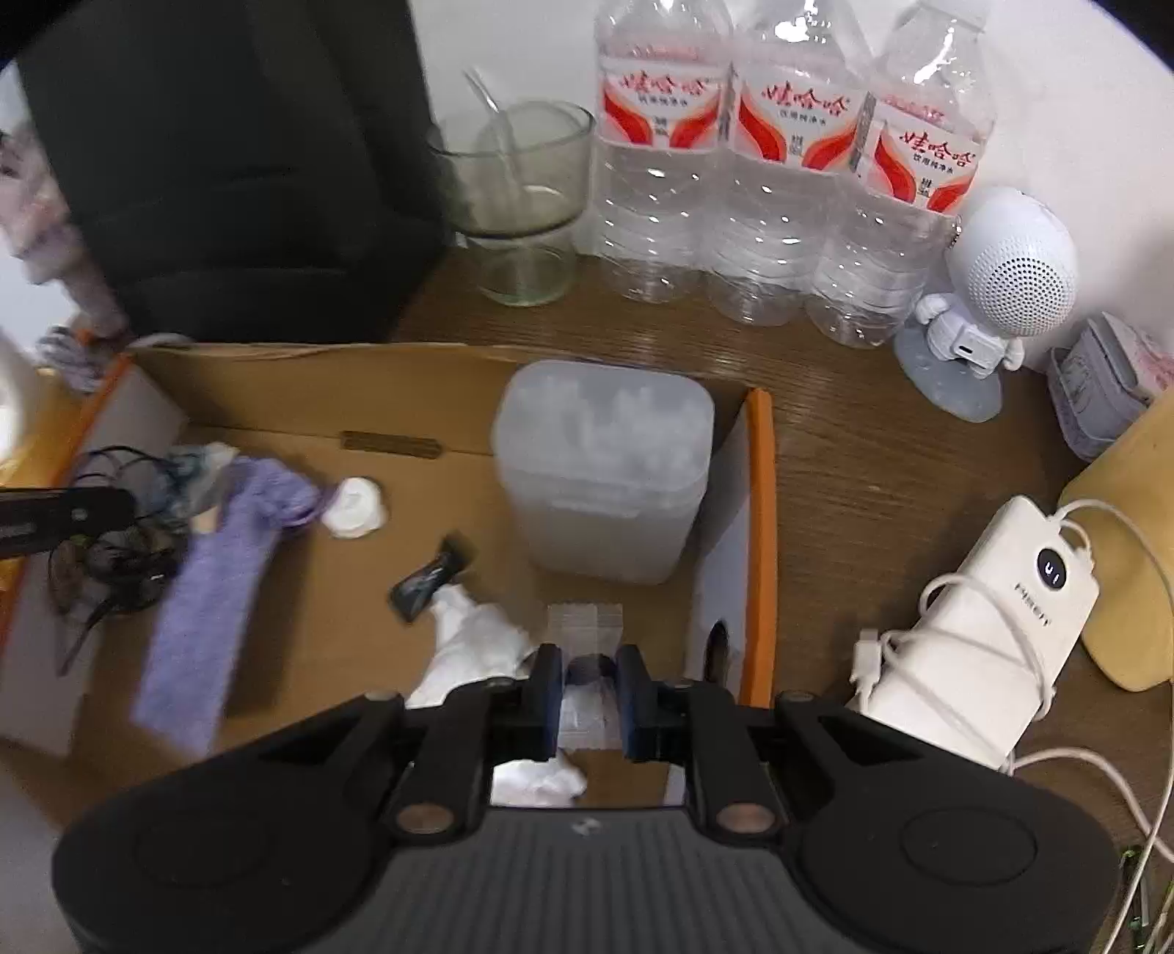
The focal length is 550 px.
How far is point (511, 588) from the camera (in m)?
0.222
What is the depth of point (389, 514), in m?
0.238
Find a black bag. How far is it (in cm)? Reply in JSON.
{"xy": [243, 161], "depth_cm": 17.4}
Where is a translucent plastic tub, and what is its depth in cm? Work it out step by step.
Position in the image: (600, 470)
Edges: (494, 456), (707, 486)
Apparent size = √((707 − 494)² + (486 − 456)²) = 215 px
True size ≈ 6.6 cm
Distance from the camera = focal length × true size ÷ apparent size = 550 × 6.6 ÷ 215 = 16.9 cm
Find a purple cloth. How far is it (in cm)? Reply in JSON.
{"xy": [219, 574], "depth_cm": 20.3}
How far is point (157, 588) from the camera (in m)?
0.217
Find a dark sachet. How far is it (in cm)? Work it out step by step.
Position in the image: (425, 577)
Edges: (396, 610), (465, 542)
Apparent size = √((465 − 396)² + (610 − 542)²) = 97 px
True size ≈ 4.1 cm
Distance from the camera = focal length × true size ÷ apparent size = 550 × 4.1 ÷ 97 = 23.2 cm
